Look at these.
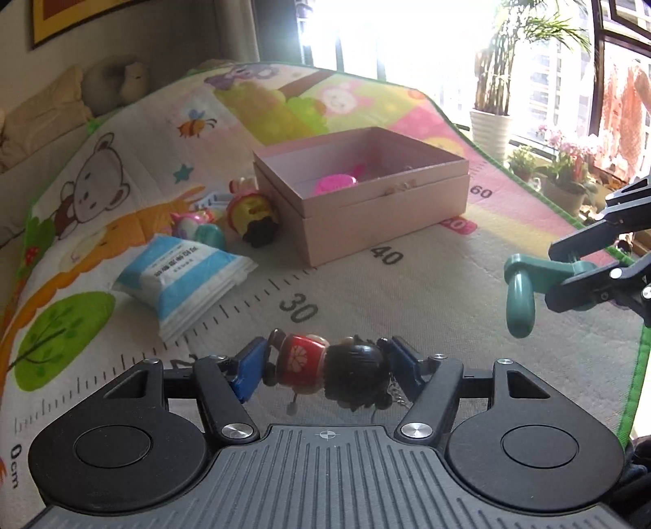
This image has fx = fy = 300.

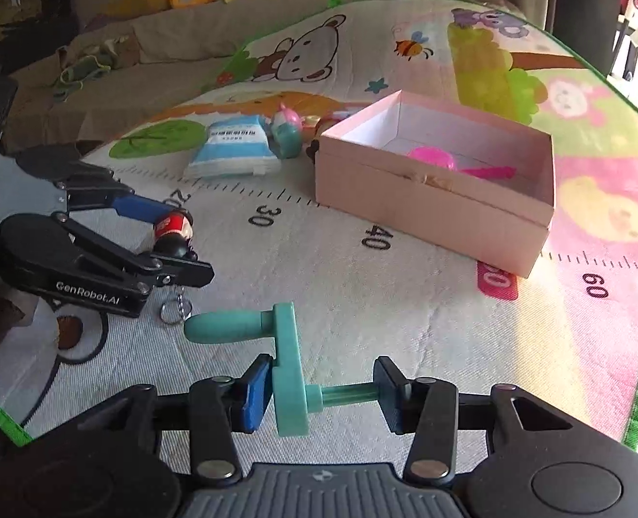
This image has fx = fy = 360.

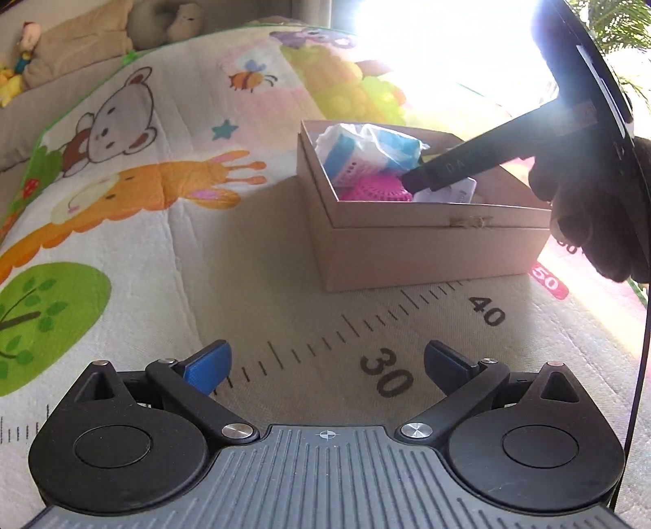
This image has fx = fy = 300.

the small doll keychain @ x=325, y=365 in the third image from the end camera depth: 134 mm
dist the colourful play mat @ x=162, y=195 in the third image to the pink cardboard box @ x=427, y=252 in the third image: 273 mm
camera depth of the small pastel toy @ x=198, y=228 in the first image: 282 mm
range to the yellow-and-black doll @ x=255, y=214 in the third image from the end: 291 mm
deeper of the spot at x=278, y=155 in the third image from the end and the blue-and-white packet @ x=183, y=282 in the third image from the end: the spot at x=278, y=155 in the third image from the end
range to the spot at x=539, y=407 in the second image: 71 mm
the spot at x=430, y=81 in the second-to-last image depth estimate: 549 mm
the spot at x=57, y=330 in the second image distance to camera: 211 mm
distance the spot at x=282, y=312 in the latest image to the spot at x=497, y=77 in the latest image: 2191 mm
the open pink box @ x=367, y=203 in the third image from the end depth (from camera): 262 mm
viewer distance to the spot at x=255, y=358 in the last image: 161 mm
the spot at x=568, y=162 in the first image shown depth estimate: 1127 mm
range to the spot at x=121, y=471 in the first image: 38 mm
